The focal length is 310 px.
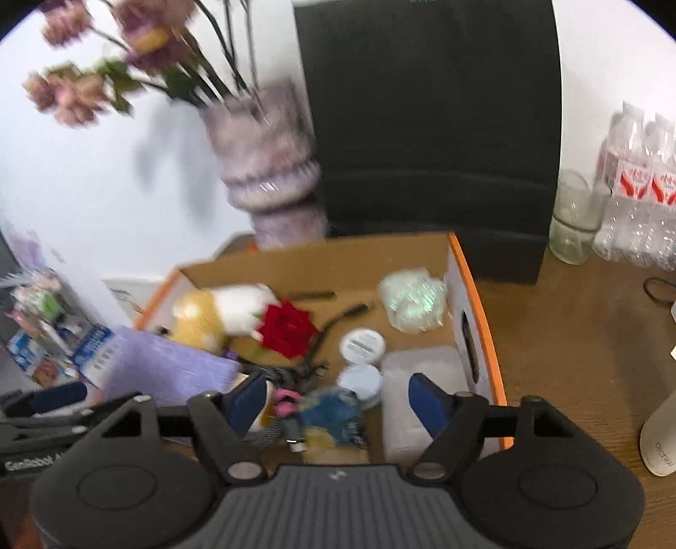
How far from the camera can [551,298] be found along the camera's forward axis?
0.964ft

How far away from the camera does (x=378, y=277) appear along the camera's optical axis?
33.1 cm

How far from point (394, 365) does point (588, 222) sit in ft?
1.01

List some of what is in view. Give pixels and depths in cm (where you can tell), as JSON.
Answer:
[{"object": "smooth white flask", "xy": [661, 439]}, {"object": "wooden worktop", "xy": [571, 330], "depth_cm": 25.9}, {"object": "crinkly blue packet", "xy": [332, 416]}]

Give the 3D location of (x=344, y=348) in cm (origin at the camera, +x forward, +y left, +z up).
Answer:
(28.8, -0.4, -4.2)

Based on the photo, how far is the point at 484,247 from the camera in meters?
0.31

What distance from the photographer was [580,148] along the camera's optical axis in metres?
0.28

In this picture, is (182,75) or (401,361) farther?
(182,75)

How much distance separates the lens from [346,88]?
0.25m

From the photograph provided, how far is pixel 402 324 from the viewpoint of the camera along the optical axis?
0.28 m

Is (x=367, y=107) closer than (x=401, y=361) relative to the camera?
No

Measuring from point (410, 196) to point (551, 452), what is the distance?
296 mm

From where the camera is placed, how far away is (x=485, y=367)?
18.9cm

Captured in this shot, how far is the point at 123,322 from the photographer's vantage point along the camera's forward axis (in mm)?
1125

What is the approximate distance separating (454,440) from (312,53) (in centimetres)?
32.5

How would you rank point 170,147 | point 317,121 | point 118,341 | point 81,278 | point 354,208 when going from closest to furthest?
point 118,341 < point 317,121 < point 354,208 < point 170,147 < point 81,278

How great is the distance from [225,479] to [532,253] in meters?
0.34

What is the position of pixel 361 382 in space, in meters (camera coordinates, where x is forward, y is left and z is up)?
(0.250, -0.018, -0.065)
